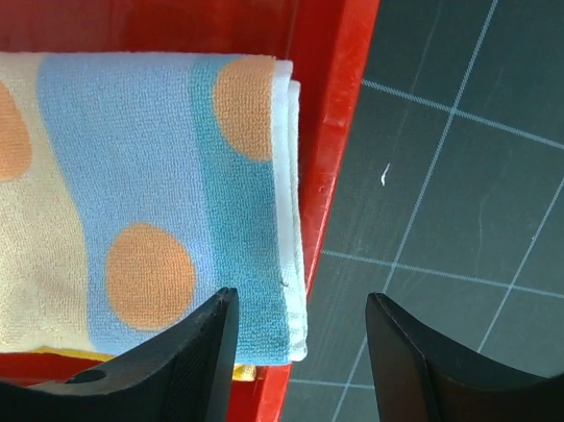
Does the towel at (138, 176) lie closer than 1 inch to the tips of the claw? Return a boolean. False
